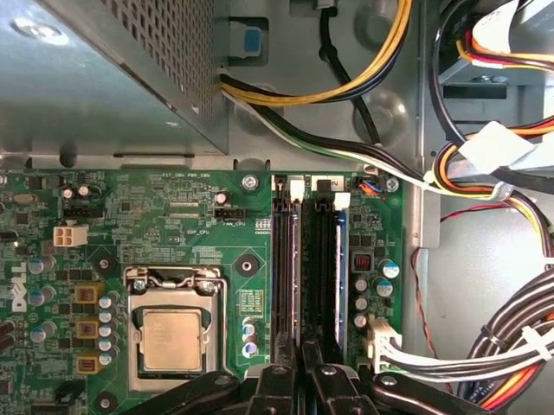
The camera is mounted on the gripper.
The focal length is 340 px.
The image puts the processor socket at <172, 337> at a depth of 18 centimetres.
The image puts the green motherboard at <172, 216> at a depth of 18 centimetres.
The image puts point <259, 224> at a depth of 18 centimetres.
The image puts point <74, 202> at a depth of 18 centimetres.
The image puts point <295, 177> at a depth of 17 centimetres.
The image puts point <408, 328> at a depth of 19 centimetres.
